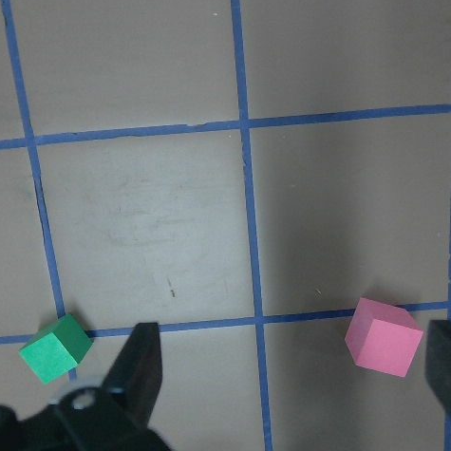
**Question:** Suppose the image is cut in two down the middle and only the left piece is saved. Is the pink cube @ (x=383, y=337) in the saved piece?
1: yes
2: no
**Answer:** 2

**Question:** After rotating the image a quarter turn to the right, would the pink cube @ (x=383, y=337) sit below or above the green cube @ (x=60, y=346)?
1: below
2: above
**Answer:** 1

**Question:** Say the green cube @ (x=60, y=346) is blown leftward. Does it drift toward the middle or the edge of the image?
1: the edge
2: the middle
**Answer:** 1

